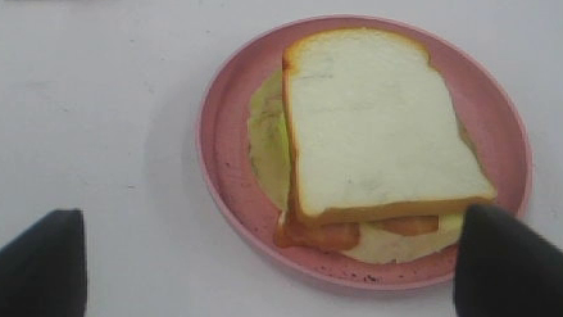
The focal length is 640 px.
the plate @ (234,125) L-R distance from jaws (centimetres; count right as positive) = -1.9
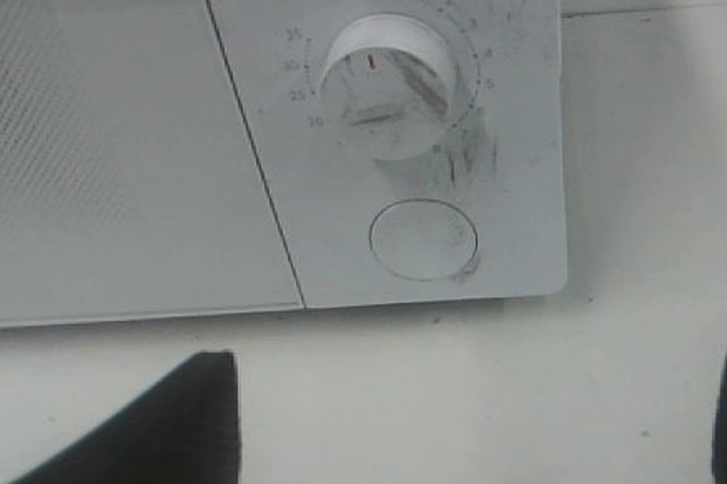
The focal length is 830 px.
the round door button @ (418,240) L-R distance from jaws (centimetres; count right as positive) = -1.6
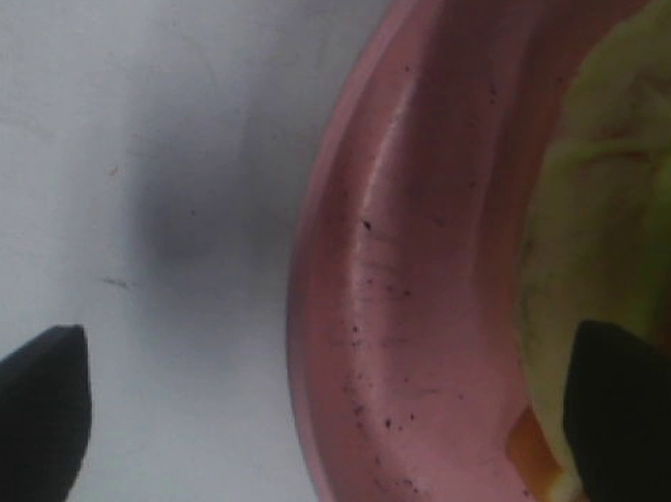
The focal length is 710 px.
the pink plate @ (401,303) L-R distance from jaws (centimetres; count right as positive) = +1.7
